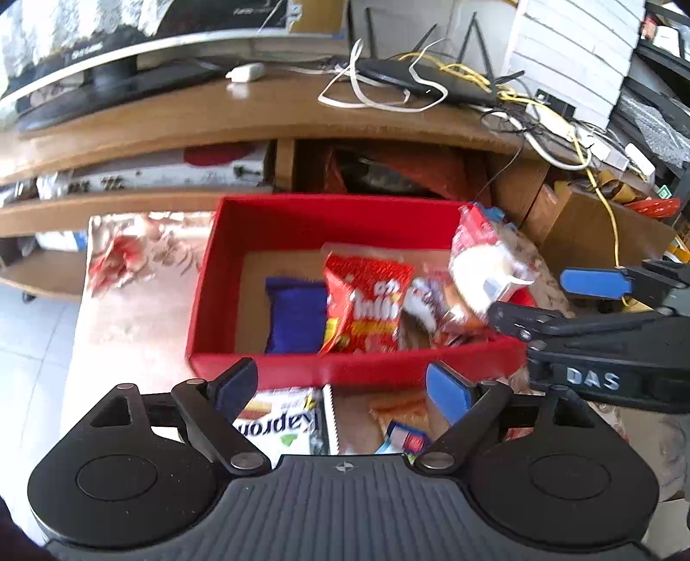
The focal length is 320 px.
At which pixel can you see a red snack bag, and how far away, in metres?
(367, 302), 0.256 metres

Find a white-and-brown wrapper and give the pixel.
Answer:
(421, 309)

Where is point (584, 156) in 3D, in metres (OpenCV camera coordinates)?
(0.414, -0.232, 0.405)

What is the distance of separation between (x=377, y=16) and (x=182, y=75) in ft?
1.38

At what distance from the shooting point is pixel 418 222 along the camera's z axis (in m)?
0.35

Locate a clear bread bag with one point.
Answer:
(483,263)

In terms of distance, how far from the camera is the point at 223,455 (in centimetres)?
6.1

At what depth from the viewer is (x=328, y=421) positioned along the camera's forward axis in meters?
0.20

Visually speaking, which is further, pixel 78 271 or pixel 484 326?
pixel 78 271

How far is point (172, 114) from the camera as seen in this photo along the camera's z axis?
0.31 meters

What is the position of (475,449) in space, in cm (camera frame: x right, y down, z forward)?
(3.0, 3.7, 6.4)

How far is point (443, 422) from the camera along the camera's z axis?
0.25 m

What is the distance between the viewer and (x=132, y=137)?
0.27m

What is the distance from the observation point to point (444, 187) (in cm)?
45.4

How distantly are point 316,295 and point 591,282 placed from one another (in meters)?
0.23

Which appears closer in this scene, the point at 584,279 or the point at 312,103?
the point at 584,279

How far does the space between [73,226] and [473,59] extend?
75.2 cm

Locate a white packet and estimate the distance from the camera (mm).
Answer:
[285, 425], 200 mm

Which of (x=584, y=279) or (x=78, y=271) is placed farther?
(x=78, y=271)

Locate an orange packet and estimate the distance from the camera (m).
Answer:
(401, 412), 0.243 m

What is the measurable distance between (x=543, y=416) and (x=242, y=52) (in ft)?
2.59

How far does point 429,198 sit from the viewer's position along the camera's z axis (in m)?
0.49

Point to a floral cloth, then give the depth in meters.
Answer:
(130,302), 0.278 meters
